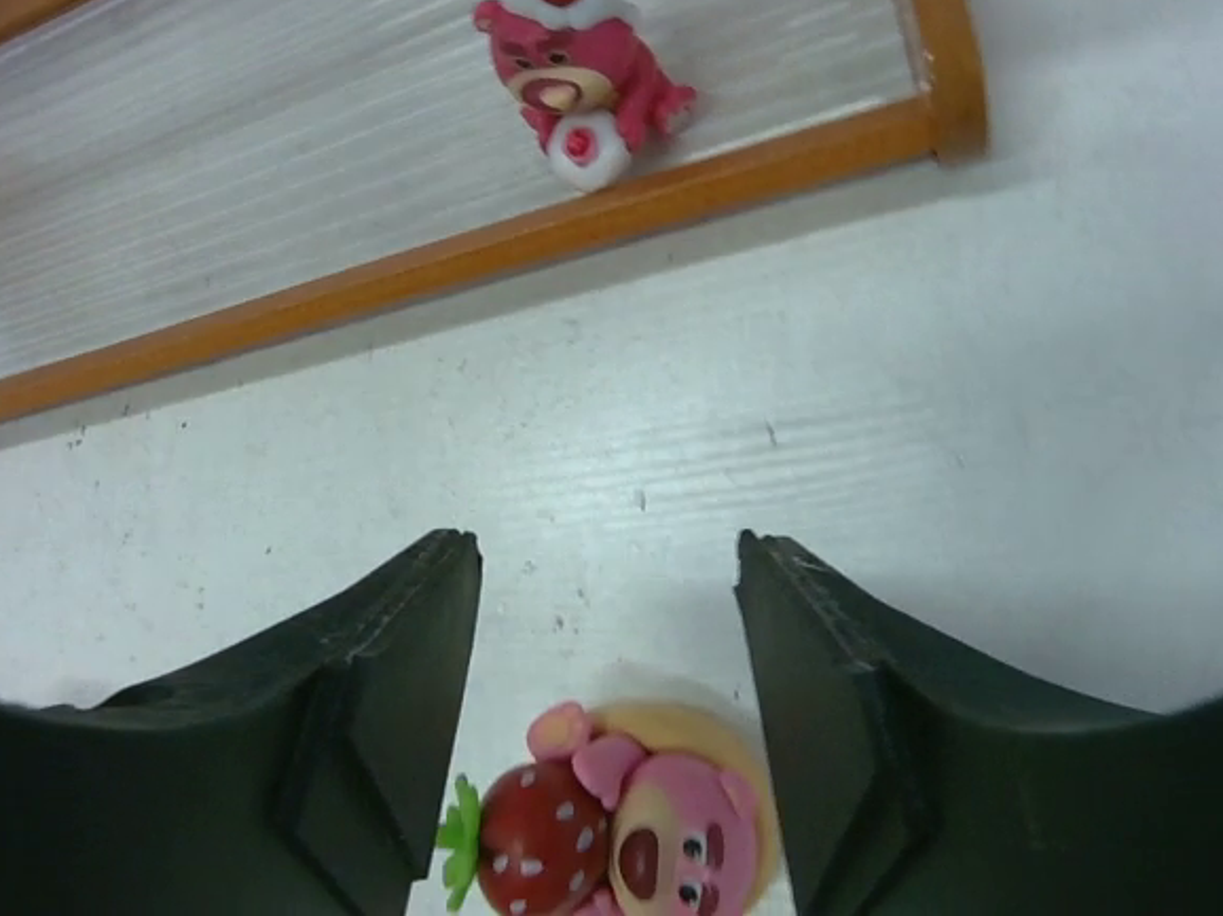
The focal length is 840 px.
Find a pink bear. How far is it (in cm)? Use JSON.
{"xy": [684, 811], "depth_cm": 17.2}
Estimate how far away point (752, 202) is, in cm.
22.4
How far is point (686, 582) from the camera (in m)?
0.214
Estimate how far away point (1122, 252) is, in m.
0.190
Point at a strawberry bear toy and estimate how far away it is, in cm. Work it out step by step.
Pixel: (595, 92)
Opposite edges: (523, 106), (633, 24)
Span in pixels = sqrt((633 - 523)^2 + (106 - 24)^2) = 137 px
Physical span ≈ 3.3 cm
Distance = focal length * physical span / span in pixels = 840 * 3.3 / 137 = 20.2 cm
